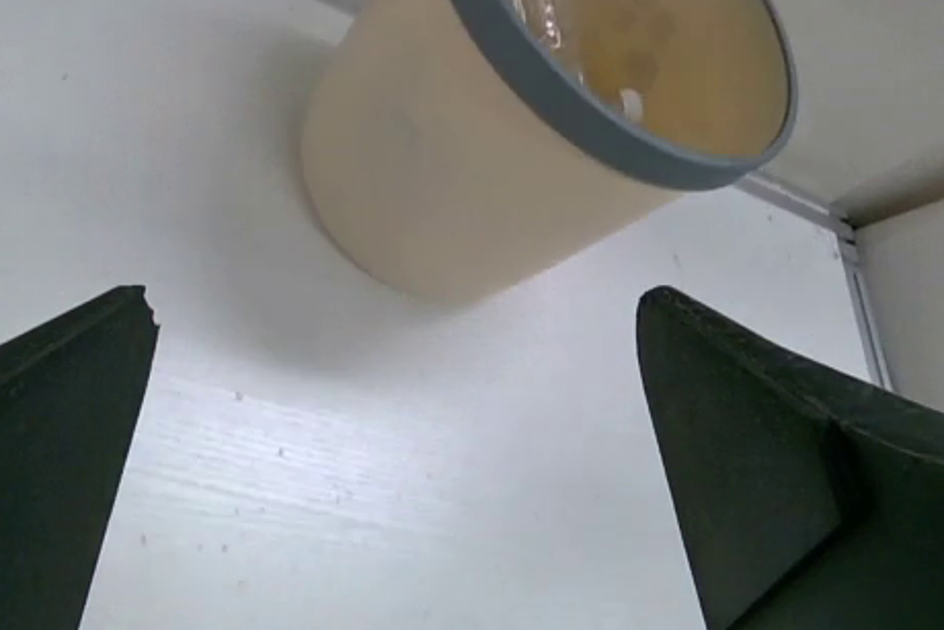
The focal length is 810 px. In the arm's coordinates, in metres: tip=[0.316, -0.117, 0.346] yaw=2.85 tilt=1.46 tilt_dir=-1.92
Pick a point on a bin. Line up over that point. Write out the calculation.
Bin: pixel (462, 156)
Going straight down, the gripper lands at: (77, 555)
Gap right in the image ≈ 0.123 m
Gap up in the image ≈ 0.180 m
Image right, in the arm's axes = (cos(yaw), sin(yaw)) = (cos(2.85), sin(2.85)) = (-0.958, 0.287)
Image up, in the arm's axes = (-sin(yaw), cos(yaw)) = (-0.287, -0.958)
Move = gap right · image right + gap up · image up = 0.123 · (-0.958, 0.287) + 0.180 · (-0.287, -0.958) = (-0.169, -0.137) m
New position = tip + move = (0.316, -0.117) + (-0.169, -0.137) = (0.147, -0.254) m
Distance to move = √((-0.169)² + (-0.137)²) = 0.218 m
Lined up already (within 0.02 m)? 0.218 ≥ 0.02, so no
